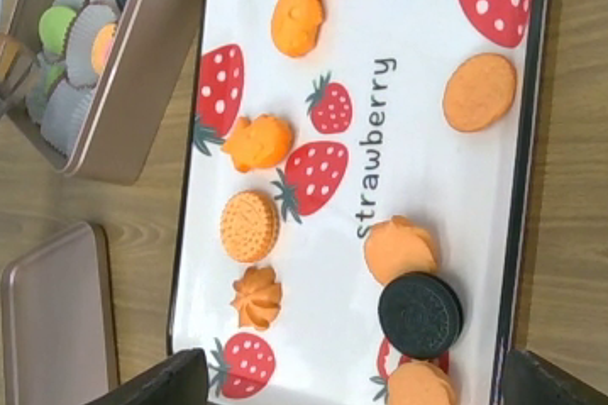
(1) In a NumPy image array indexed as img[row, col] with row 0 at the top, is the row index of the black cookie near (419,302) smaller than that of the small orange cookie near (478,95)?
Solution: no
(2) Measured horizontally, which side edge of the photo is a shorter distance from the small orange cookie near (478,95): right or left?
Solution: right
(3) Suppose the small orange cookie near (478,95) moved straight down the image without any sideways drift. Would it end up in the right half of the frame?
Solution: yes
